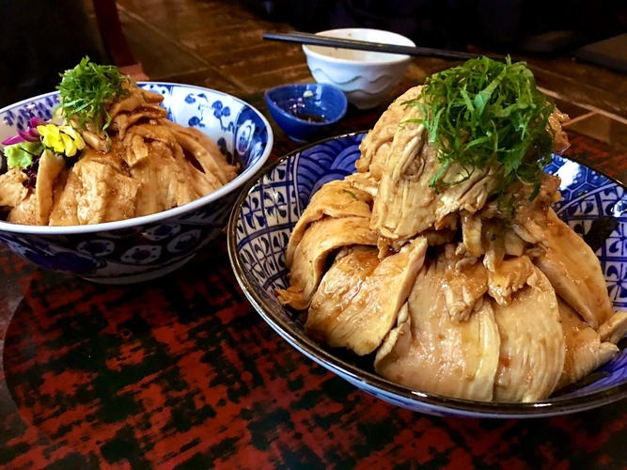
Q: Tell me the distance between the camera and the green shredded scallion garnish at (487, 119).
(1) 0.090 meters (2) 0.190 meters (3) 0.042 meters (4) 0.401 meters
A: (4) 0.401 meters
Q: Work out whether the spot at (513, 258) or the white ceramic bowl at (359, 66) is the more distant one.
(1) the white ceramic bowl at (359, 66) (2) the spot at (513, 258)
A: (1) the white ceramic bowl at (359, 66)
Q: As seen in the photo, which lies farther from the camera: the small blue sauce dish or the spot at (475, 144)?
(1) the small blue sauce dish (2) the spot at (475, 144)
A: (1) the small blue sauce dish
Q: What's the distance from my viewpoint to the black chopstick at (372, 45)?
(1) 0.345 meters (2) 0.656 meters (3) 1.246 meters
A: (2) 0.656 meters
Q: Is the spot at (509, 204) more distant from the camera than 0.7 meters?
(1) No (2) Yes
A: (1) No
Q: Now find how far the green shredded scallion garnish at (487, 119) is from the white ceramic bowl at (359, 66).
(1) 0.519 meters (2) 0.279 meters
A: (2) 0.279 meters
Q: In this picture, how far from the camera is the spot at (381, 306)?
(1) 0.652 meters (2) 0.426 meters (3) 0.279 meters
A: (2) 0.426 meters
